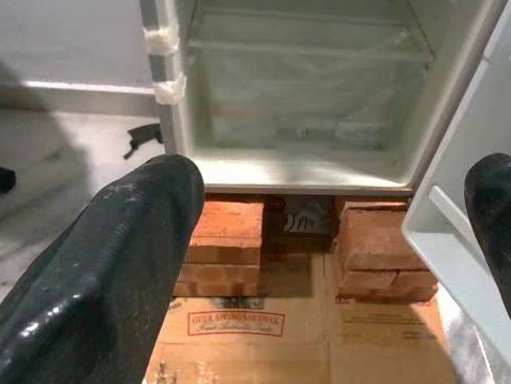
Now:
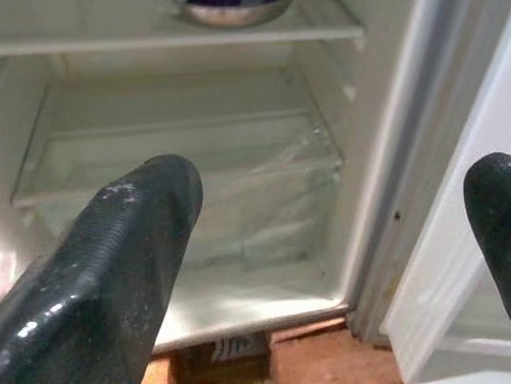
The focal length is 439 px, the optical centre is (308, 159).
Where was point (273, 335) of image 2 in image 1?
[347, 203]
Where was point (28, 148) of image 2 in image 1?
[194, 9]
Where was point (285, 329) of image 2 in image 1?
[357, 200]
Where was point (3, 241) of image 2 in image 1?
[182, 65]
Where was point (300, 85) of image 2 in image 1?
[401, 1]
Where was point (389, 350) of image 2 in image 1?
hidden
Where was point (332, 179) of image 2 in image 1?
[421, 74]
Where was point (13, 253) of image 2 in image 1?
[185, 77]
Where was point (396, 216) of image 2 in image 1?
hidden
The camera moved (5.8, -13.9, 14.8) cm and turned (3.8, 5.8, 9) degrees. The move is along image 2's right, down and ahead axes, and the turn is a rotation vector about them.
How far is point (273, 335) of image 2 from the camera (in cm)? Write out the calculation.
Match in image 1: (347, 203)
Lens distortion: small
Corrected for the turn = (347, 203) rotated by (-3.8, -5.8, -9) degrees = (311, 229)
Disparity in y = 229 - 335 = -106 px
Pixels from centre = 229 - 159 = 70 px
Depth = (focal length · move down - pixels from centre · move ahead) / disparity = (439 · (-13.9) - 70 · 14.8) / (-106) = (-6102.1 - 1036) / (-106) = -7138.1 / (-106) = 67.3 cm
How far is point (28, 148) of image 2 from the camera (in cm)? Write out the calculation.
Match in image 1: (194, 9)
Lens distortion: small
Corrected for the turn = (194, 9) rotated by (-3.8, -5.8, -9) degrees = (128, 59)
Disparity in x = 128 - 28 = 100 px
Pixels from centre = 128 - 308 = -180 px
Depth = (focal length · move right - pixels from centre · move ahead) / disparity = (439 · 5.8 - (-180) · 14.8) / 100 = (2546.2 - (-2664)) / 100 = 5210.2 / 100 = 52.1 cm
